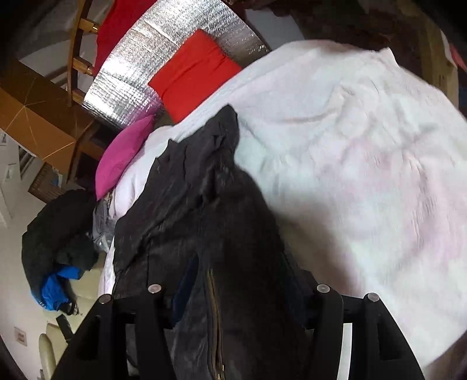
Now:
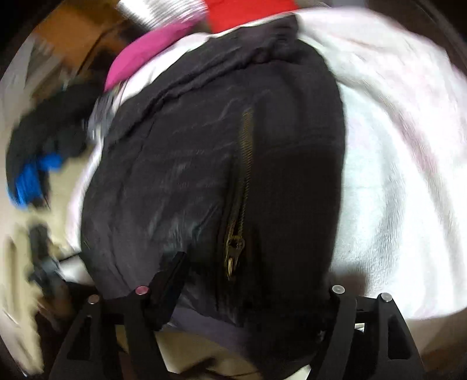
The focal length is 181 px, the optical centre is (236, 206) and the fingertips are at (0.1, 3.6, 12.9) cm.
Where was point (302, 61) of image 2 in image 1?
[239, 197]
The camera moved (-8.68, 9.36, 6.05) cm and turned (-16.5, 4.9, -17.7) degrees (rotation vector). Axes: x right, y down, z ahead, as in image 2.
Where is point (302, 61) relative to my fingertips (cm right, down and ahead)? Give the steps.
Match in image 1: (239, 197)
Lens distortion: too large to triangulate
Depth ≈ 15.0 cm
Right of the camera ≈ 7.8 cm
Down from the camera ≈ -17.0 cm
Offset = (right, down, depth) − fingertips = (7.8, -17.0, 15.0) − (0.1, 3.6, 12.9) = (7.7, -20.6, 2.1) cm
Is that point where the fingertips would close? no
